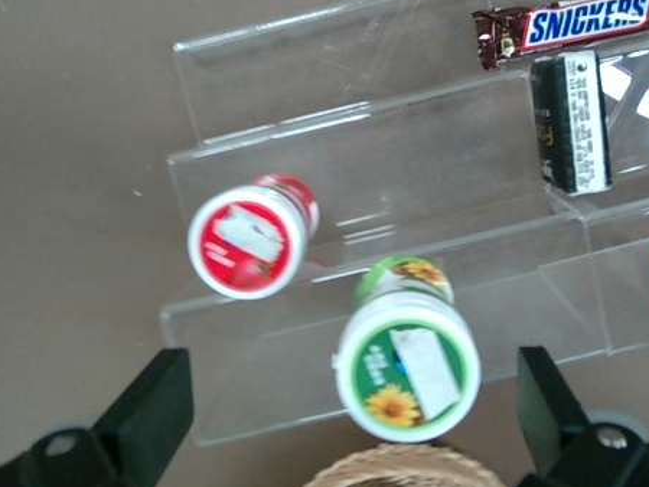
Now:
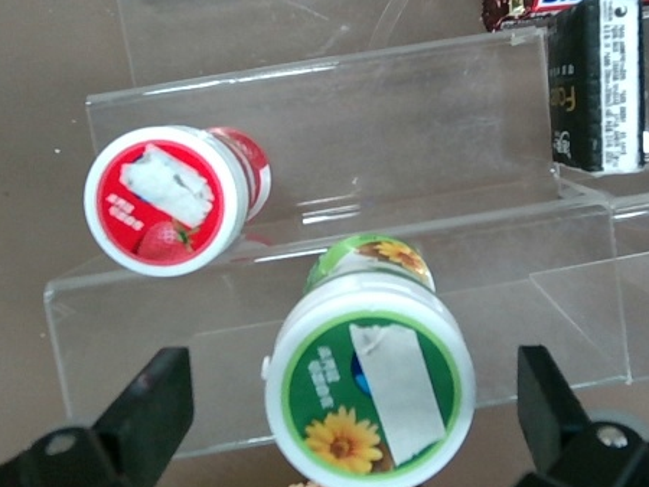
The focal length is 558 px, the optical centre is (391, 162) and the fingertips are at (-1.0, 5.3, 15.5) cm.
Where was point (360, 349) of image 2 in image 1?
[397, 346]
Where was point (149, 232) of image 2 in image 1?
[239, 268]
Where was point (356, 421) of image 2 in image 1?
[400, 392]
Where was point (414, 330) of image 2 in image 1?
[433, 331]
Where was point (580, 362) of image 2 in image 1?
[569, 341]
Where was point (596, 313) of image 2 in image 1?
[579, 302]
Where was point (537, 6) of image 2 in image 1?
[524, 46]
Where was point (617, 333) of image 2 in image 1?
[597, 317]
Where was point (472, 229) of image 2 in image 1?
[478, 245]
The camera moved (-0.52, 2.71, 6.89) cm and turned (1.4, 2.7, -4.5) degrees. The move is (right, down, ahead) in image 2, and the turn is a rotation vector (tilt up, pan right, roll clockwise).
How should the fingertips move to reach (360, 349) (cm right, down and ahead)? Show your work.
Match in image 1: (397, 346)
Lens distortion: small, but the shift is too small to rely on once the turn is undone
Depth by eye ≈ 13.8 cm
Right of the camera = (x − centre x) × depth / focal length = (360 − 391) × 13.8 / 558 = -0.8 cm
Down from the camera = (y − centre y) × depth / focal length = (349 − 162) × 13.8 / 558 = 4.6 cm
Offset = (right, down, depth) − fingertips = (-0.8, 4.6, 13.8) − (-1.0, 5.3, 15.5) = (0.2, -0.7, -1.7) cm
Between the fingers? yes
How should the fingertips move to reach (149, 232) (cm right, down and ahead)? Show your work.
Match in image 1: (239, 268)
Lens distortion: small
Without the rotation = (239, 268) rotated by (-1.4, -2.7, 4.5) degrees = (201, 270)
Shift in x = 201 − 149 = 52 px
Pixels from centre = 201 − 391 = -190 px
Depth = (focal length × move right − pixels from centre × move ahead) / shift = (558 × (-0.52) − (-190) × 6.89) / 52 = (-290.16 − (-1309.1)) / 52 = 1018.94 / 52 = 19.6 cm
Right of the camera = (x − centre x) × depth / focal length = (149 − 391) × 19.6 / 558 = -8.5 cm
Down from the camera = (y − centre y) × depth / focal length = (232 − 162) × 19.6 / 558 = 2.5 cm
Offset = (right, down, depth) − fingertips = (-8.5, 2.5, 19.6) − (-1.0, 5.3, 15.5) = (-7.5, -2.8, 4.1) cm
Between the fingers? no
